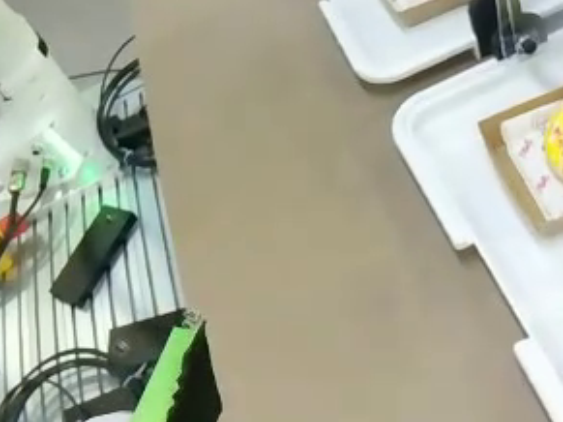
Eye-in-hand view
farther of the surface at <136, 374> and the surface at <478, 393> = the surface at <136, 374>
camera-to-surface at <204, 0> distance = 961mm
depth at the surface at <62, 204> = 1032mm
